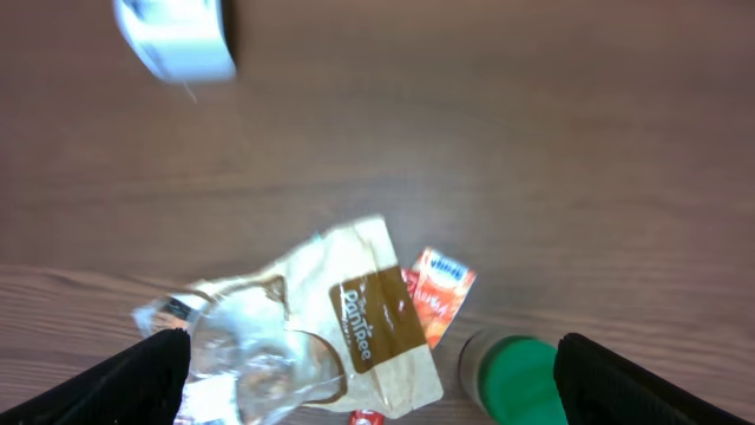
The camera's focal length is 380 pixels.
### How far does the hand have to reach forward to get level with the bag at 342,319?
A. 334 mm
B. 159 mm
B

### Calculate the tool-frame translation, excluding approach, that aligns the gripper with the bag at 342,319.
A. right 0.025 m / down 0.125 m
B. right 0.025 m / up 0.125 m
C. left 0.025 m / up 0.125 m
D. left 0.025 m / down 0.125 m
D

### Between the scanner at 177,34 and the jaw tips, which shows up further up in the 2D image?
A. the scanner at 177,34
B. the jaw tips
A

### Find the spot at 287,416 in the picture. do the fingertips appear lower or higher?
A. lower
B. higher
B

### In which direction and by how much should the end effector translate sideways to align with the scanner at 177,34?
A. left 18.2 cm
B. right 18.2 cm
A

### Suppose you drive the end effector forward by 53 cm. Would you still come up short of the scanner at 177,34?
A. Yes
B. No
B

